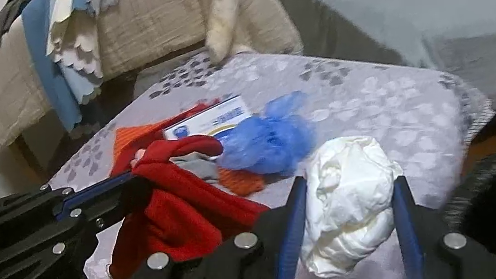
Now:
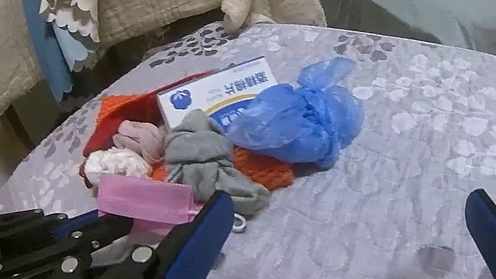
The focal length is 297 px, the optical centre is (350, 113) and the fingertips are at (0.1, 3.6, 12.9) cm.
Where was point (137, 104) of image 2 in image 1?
[148, 136]
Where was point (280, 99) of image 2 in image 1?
[250, 130]
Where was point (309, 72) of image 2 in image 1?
[273, 104]
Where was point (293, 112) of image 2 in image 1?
[260, 139]
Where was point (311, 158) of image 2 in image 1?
[275, 170]
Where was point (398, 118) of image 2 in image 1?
[346, 134]
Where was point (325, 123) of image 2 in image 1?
[284, 144]
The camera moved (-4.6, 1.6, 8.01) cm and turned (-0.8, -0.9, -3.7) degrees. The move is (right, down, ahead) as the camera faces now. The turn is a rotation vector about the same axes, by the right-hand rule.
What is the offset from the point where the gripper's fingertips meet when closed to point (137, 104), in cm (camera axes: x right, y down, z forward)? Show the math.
In image 1: (148, 136)
Lens distortion: too large to triangulate
Depth ≈ 21.7 cm
Right of the camera ≈ -19.1 cm
Down from the camera ≈ -0.8 cm
From the fingertips = (right, down, depth) − fingertips = (-19.1, -0.8, 21.7) − (0.1, 3.6, 12.9) = (-19.2, -4.4, 8.8) cm
Between the fingers? no
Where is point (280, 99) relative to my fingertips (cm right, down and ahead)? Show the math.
In image 1: (250, 130)
Lens distortion: too large to triangulate
Depth ≈ 21.4 cm
Right of the camera = (x − centre x) × depth ÷ focal length = (280 − 350) × 21.4 ÷ 297 = -5.0 cm
Down from the camera = (y − centre y) × depth ÷ focal length = (99 − 113) × 21.4 ÷ 297 = -1.0 cm
From the fingertips = (right, down, depth) − fingertips = (-5.0, -1.0, 21.4) − (0.1, 3.6, 12.9) = (-5.1, -4.6, 8.5) cm
Between the fingers? no
